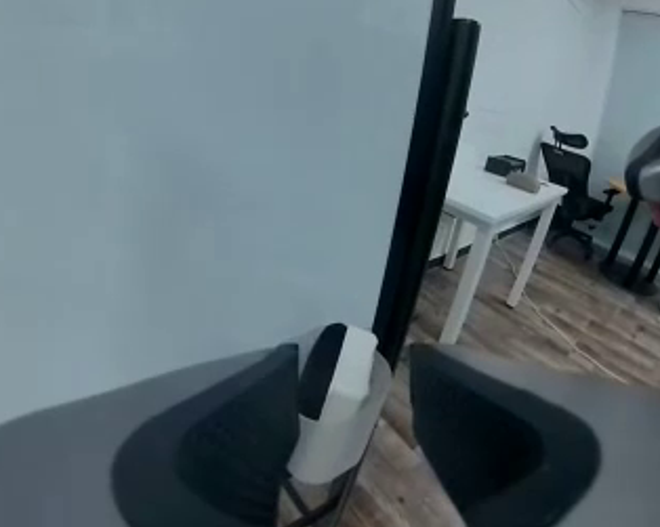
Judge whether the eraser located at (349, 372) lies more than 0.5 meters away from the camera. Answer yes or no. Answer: No.
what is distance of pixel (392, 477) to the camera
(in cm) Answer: 100.9 centimeters.
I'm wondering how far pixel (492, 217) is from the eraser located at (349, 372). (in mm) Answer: 999 millimeters.
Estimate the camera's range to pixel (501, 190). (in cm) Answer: 126.5 centimeters.
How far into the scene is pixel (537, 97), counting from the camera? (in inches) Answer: 74.3 inches.
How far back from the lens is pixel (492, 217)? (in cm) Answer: 99.9 centimeters.
